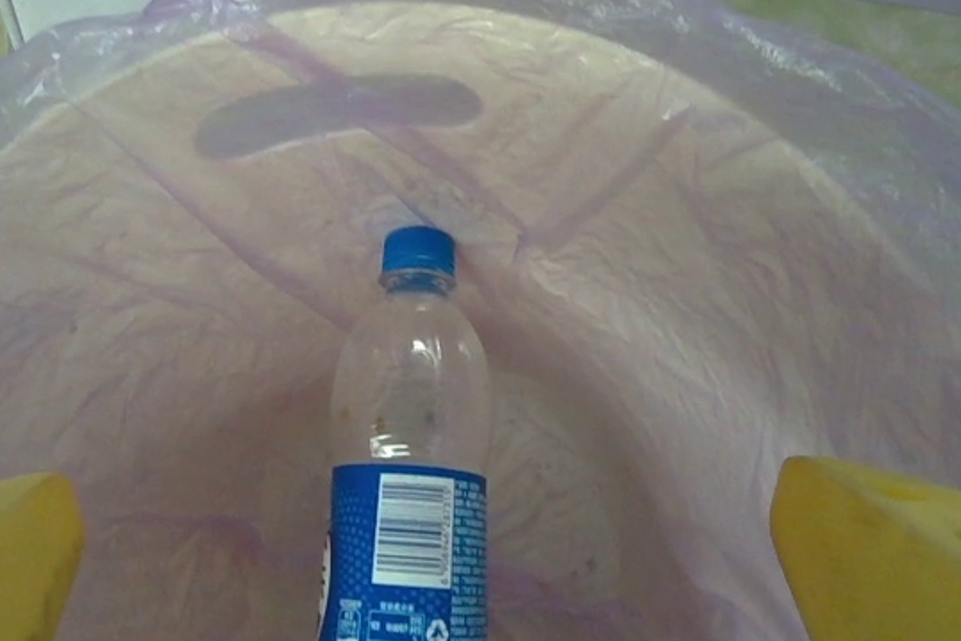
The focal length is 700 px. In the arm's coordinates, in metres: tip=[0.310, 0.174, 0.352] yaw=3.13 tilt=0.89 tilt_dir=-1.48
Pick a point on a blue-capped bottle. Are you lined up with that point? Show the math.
Blue-capped bottle: at (409, 477)
Where the gripper would land if it went straight down: (485, 537)
Offset right in the image ~ -0.023 m
Offset up in the image ~ 0.018 m
Image right, in the arm's axes = (cos(yaw), sin(yaw)) = (cos(3.13), sin(3.13)) = (-1.000, 0.012)
Image up, in the arm's axes = (-sin(yaw), cos(yaw)) = (-0.012, -1.000)
Move = offset right * image right + offset up * image up = -0.023 * (-1.000, 0.012) + 0.018 * (-0.012, -1.000) = (0.023, -0.018) m
New position = tip + move = (0.310, 0.174) + (0.023, -0.018) = (0.333, 0.156) m
Length of the move = sqrt(0.023**2 + (-0.018)**2) = 0.029 m
Lined up (within 0.02 m)? 0.029 >= 0.02, so no
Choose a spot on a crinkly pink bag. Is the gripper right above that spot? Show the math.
Crinkly pink bag: at (692, 263)
Where the gripper would land if it went straight down: (485, 537)
Offset right in the image ~ 0.068 m
Offset up in the image ~ 0.071 m
Image right, in the arm's axes = (cos(yaw), sin(yaw)) = (cos(3.13), sin(3.13)) = (-1.000, 0.012)
Image up, in the arm's axes = (-sin(yaw), cos(yaw)) = (-0.012, -1.000)
Move = offset right * image right + offset up * image up = 0.068 * (-1.000, 0.012) + 0.071 * (-0.012, -1.000) = (-0.069, -0.070) m
New position = tip + move = (0.310, 0.174) + (-0.069, -0.070) = (0.241, 0.104) m
Length of the move = sqrt((-0.069)**2 + (-0.070)**2) = 0.098 m
Lined up (within 0.02 m)? 0.098 >= 0.02, so no
